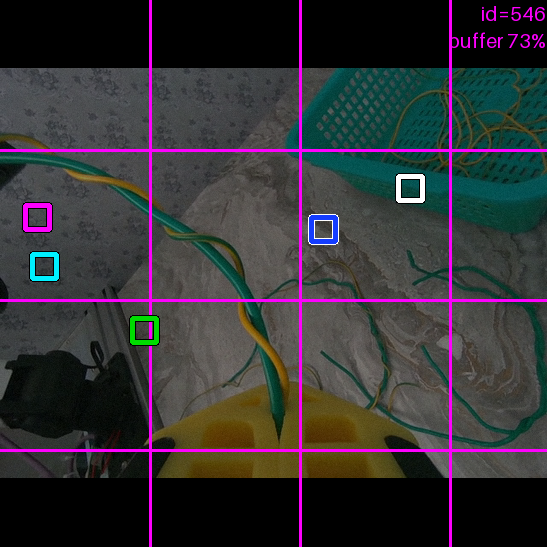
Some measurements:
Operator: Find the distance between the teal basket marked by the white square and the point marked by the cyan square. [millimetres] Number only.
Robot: 656
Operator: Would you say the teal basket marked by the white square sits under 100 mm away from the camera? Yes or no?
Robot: No.
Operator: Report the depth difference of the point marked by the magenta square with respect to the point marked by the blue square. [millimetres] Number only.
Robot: 165
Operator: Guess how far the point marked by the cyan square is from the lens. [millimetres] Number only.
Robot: 622
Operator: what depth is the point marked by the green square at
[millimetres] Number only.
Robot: 540
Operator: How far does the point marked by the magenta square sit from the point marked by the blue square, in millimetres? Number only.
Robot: 507
